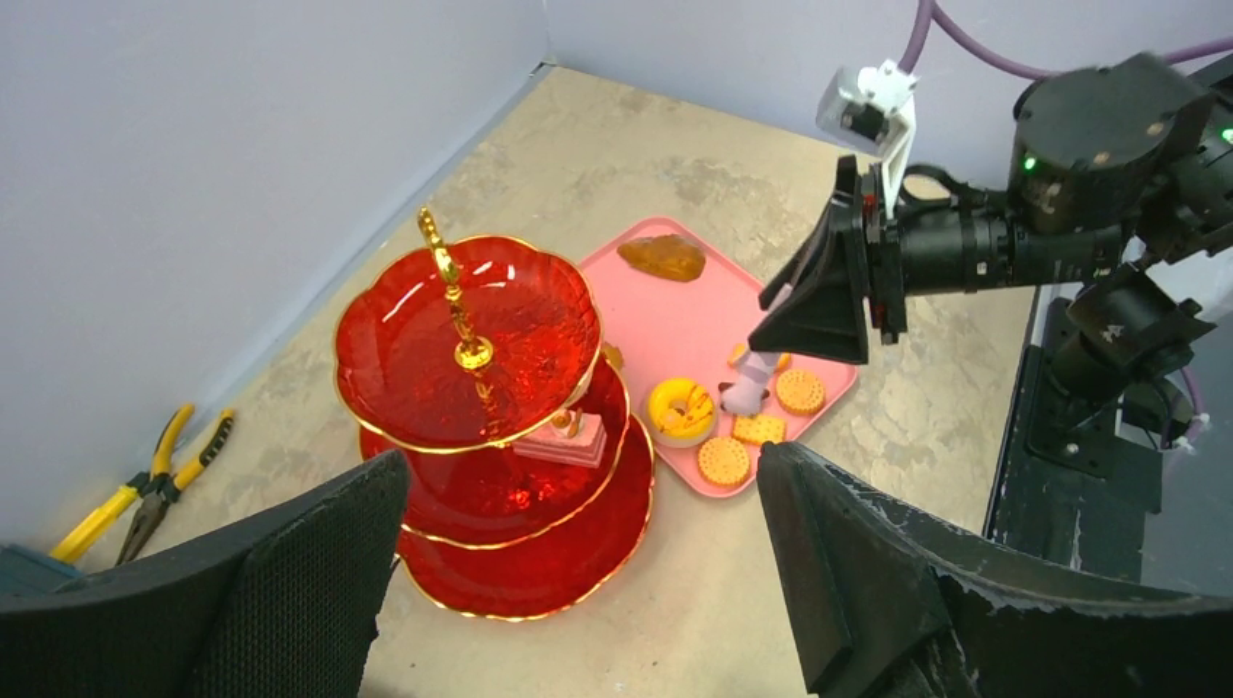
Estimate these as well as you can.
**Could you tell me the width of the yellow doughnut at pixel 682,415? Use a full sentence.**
The span of the yellow doughnut at pixel 682,415 from edge to edge is 6.4 cm.

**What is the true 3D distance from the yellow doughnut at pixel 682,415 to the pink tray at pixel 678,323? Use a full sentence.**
The real-world distance between the yellow doughnut at pixel 682,415 and the pink tray at pixel 678,323 is approximately 12.2 cm.

